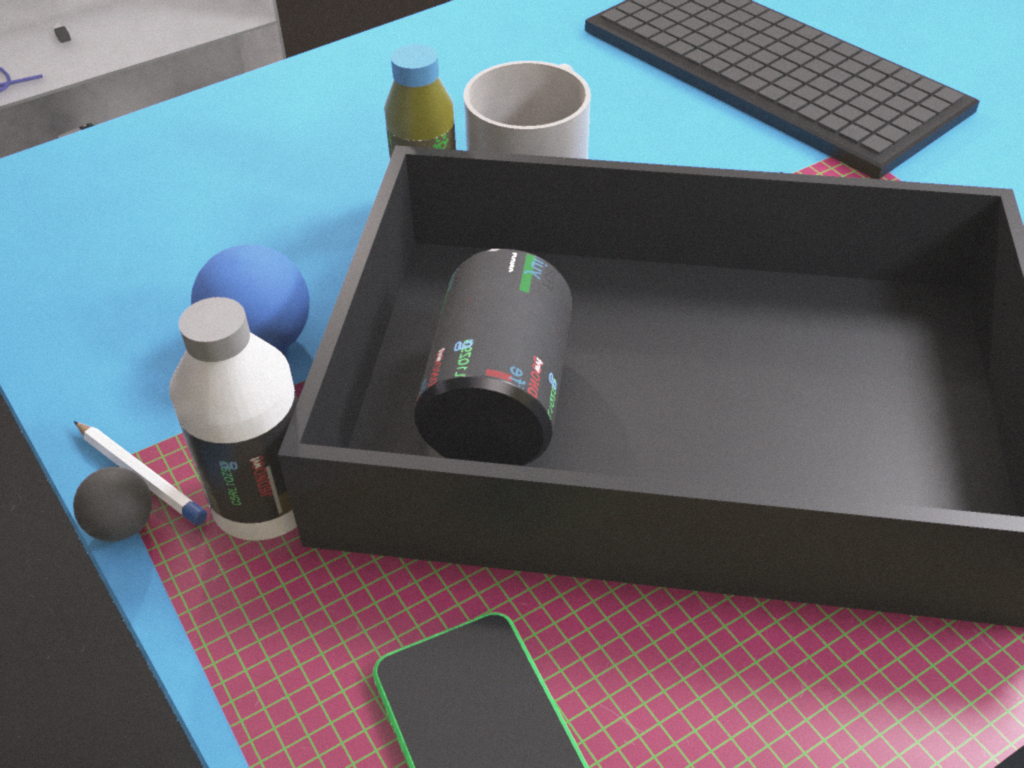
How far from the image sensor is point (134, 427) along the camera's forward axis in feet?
2.054

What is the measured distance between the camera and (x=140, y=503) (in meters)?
0.554

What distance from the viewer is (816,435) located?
610mm

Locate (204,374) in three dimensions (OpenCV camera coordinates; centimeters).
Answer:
(-14.2, -0.4, 49.7)

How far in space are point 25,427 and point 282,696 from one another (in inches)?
9.66

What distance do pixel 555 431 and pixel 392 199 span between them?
0.177 metres

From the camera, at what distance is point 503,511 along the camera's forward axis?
518mm

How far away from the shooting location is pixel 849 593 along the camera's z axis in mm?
527

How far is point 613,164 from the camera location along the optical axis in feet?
2.202

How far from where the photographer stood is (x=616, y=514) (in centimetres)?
50.8

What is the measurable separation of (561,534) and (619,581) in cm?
4.6

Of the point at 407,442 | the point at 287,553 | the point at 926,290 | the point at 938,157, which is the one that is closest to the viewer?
the point at 287,553

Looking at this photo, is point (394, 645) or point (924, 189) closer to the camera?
point (394, 645)

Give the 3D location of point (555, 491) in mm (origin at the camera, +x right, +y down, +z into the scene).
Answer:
(20, 50, 502)

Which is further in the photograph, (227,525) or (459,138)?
(459,138)

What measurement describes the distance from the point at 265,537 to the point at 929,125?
572 mm

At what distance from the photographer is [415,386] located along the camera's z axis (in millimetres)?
641
